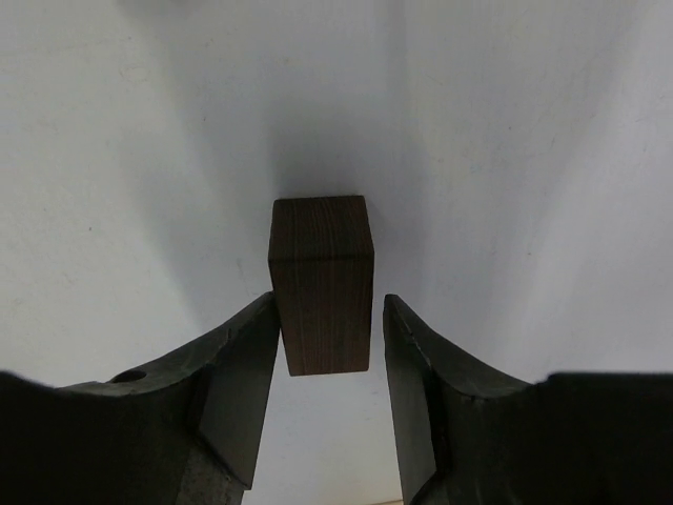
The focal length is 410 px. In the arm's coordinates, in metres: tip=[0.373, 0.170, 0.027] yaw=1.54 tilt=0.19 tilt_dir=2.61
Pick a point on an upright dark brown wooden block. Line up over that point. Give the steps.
Upright dark brown wooden block: at (323, 282)
Going straight down, the gripper lands at: (330, 301)
Gap right in the image ≈ -0.002 m
Gap up in the image ≈ 0.027 m
Image right, in the arm's axes = (cos(yaw), sin(yaw)) = (cos(1.54), sin(1.54)) = (0.031, 1.000)
Image up, in the arm's axes = (-sin(yaw), cos(yaw)) = (-1.000, 0.031)
Move = gap right × image right + gap up × image up = -0.002 × (0.031, 1.000) + 0.027 × (-1.000, 0.031) = (-0.027, -0.001) m
New position = tip + move = (0.373, 0.170) + (-0.027, -0.001) = (0.346, 0.169) m
Length of the move = √((-0.027)² + (-0.001)²) = 0.027 m
Already lined up (within 0.02 m)? 0.027 ≥ 0.02, so no
